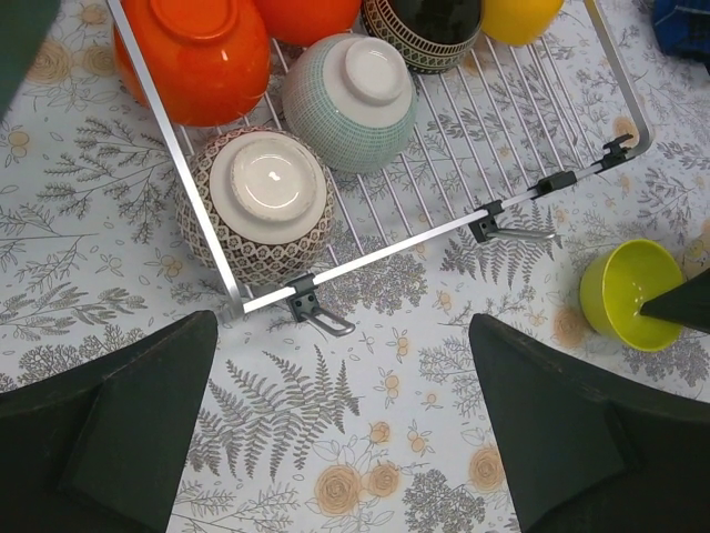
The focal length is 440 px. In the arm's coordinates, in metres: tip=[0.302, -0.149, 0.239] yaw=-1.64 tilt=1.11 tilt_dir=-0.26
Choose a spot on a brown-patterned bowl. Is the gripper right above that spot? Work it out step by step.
Brown-patterned bowl: at (264, 188)
Where the gripper would land: (247, 342)
Gap right in the image ≈ -0.010 m, after correcting for the viewing angle (in raw pixels, the point is right of the landing spot)
Gap up in the image ≈ 0.089 m
Image right, in the arm's axes = (cos(yaw), sin(yaw)) = (cos(-1.64), sin(-1.64)) = (-0.069, -0.998)
Image up, in the arm's axes = (-sin(yaw), cos(yaw)) = (0.998, -0.069)
Move = gap right × image right + gap up × image up = -0.010 × (-0.069, -0.998) + 0.089 × (0.998, -0.069) = (0.090, 0.004) m
Goal = tip + move = (0.302, -0.149) + (0.090, 0.004) = (0.392, -0.145) m
Length of the move = √(0.090² + 0.004²) = 0.090 m
Lined up (within 0.02 m)? 0.090 ≥ 0.02, so no
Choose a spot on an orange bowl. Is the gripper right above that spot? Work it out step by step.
Orange bowl: at (205, 47)
Where the gripper would land: (247, 342)
Gap right in the image ≈ -0.050 m
Gap up in the image ≈ 0.179 m
Image right, in the arm's axes = (cos(yaw), sin(yaw)) = (cos(-1.64), sin(-1.64)) = (-0.069, -0.998)
Image up, in the arm's axes = (-sin(yaw), cos(yaw)) = (0.998, -0.069)
Move = gap right × image right + gap up × image up = -0.050 × (-0.069, -0.998) + 0.179 × (0.998, -0.069) = (0.182, 0.038) m
Goal = tip + move = (0.302, -0.149) + (0.182, 0.038) = (0.484, -0.111) m
Length of the move = √(0.182² + 0.038²) = 0.186 m
Lined up (within 0.02 m)? 0.186 ≥ 0.02, so no
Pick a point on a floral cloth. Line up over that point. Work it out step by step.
Floral cloth: at (358, 432)
Where the gripper would land: (247, 342)
Gap right in the image ≈ 0.096 m
Gap up in the image ≈ -0.074 m
Image right, in the arm's axes = (cos(yaw), sin(yaw)) = (cos(-1.64), sin(-1.64)) = (-0.069, -0.998)
Image up, in the arm's axes = (-sin(yaw), cos(yaw)) = (0.998, -0.069)
Move = gap right × image right + gap up × image up = 0.096 × (-0.069, -0.998) + (-0.074) × (0.998, -0.069) = (-0.080, -0.091) m
Goal = tip + move = (0.302, -0.149) + (-0.080, -0.091) = (0.222, -0.240) m
Length of the move = √((-0.080)² + (-0.091)²) = 0.121 m
Lined up already (within 0.02 m)? 0.121 ≥ 0.02, so no
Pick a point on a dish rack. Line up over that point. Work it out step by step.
Dish rack: at (526, 106)
Where the gripper would land: (247, 342)
Gap right in the image ≈ 0.290 m
Gap up in the image ≈ 0.264 m
Image right, in the arm's axes = (cos(yaw), sin(yaw)) = (cos(-1.64), sin(-1.64)) = (-0.069, -0.998)
Image up, in the arm's axes = (-sin(yaw), cos(yaw)) = (0.998, -0.069)
Move = gap right × image right + gap up × image up = 0.290 × (-0.069, -0.998) + 0.264 × (0.998, -0.069) = (0.243, -0.308) m
Goal = tip + move = (0.302, -0.149) + (0.243, -0.308) = (0.545, -0.457) m
Length of the move = √(0.243² + (-0.308)²) = 0.392 m
Lined up already (within 0.02 m)? 0.392 ≥ 0.02, so no
